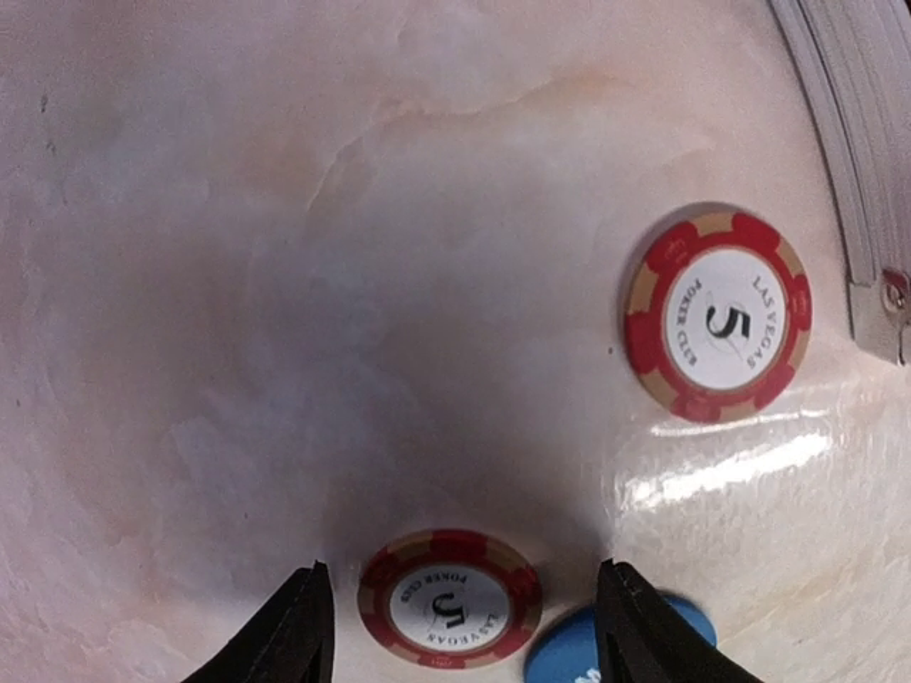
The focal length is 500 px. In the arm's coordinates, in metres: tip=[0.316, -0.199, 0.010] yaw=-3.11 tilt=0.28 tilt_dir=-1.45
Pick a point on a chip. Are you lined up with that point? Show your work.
Chip: at (447, 598)
Where the gripper would land: (463, 585)
Offset right in the image ≈ -0.004 m
Offset up in the image ≈ -0.004 m
Image right, in the arm's axes = (cos(yaw), sin(yaw)) = (cos(-3.11), sin(-3.11)) = (-1.000, -0.032)
Image up, in the arm's axes = (-sin(yaw), cos(yaw)) = (0.032, -1.000)
Move = offset right · image right + offset up · image up = -0.004 · (-1.000, -0.032) + (-0.004) · (0.032, -1.000) = (0.004, 0.004) m
Target = tip + move = (0.316, -0.199) + (0.004, 0.004) = (0.320, -0.195) m
Length of the move = √(0.004² + 0.004²) = 0.006 m
Lined up (within 0.02 m)? 0.006 < 0.02, so yes
